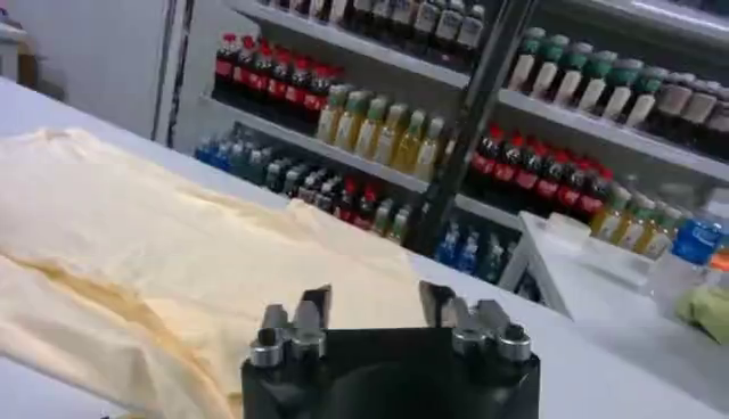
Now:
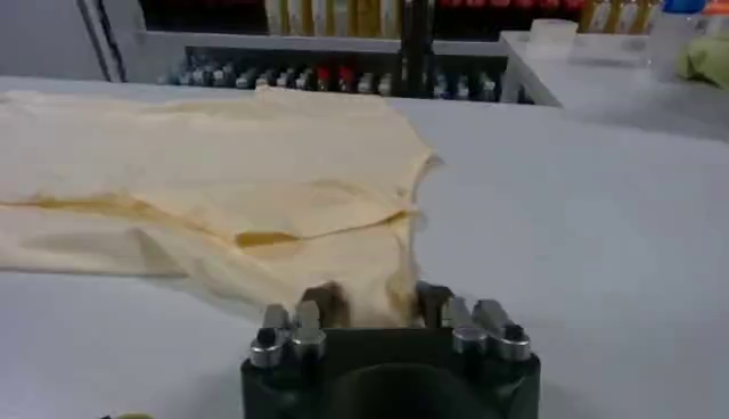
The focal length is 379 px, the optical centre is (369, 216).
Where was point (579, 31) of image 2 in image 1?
[590, 235]
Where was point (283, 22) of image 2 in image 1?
[330, 132]
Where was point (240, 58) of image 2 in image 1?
[281, 147]
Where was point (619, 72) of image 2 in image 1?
[623, 291]
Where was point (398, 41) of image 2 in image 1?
[426, 184]
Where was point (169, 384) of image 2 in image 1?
out of view
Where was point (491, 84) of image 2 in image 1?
[499, 250]
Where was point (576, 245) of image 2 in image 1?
out of view
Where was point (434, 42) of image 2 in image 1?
[458, 195]
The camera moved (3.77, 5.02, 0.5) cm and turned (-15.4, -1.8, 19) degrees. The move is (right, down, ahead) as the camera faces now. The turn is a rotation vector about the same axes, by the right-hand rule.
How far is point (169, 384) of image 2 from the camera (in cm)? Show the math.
Same point in image 1: out of view, so can't triangulate
Depth ≈ 18.3 cm
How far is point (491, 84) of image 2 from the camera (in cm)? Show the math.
Same point in image 1: (499, 250)
Lens distortion: small
Corrected for the turn = (499, 250) rotated by (15.4, 1.8, -19) degrees = (503, 100)
Disparity in y = 100 − 84 = 16 px
Pixels from centre = 100 − 216 = -116 px
Depth = (focal length × move down − pixels from centre × move ahead) ÷ disparity = (379 × 5.02 − (-116) × 0.5) ÷ 16 = (1902.58 − (-58)) ÷ 16 = 1960.58 ÷ 16 = 122.5 cm
